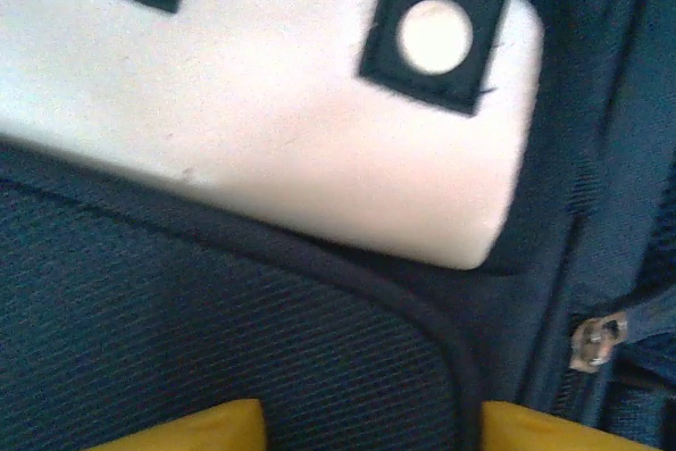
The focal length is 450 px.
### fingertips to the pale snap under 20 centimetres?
yes

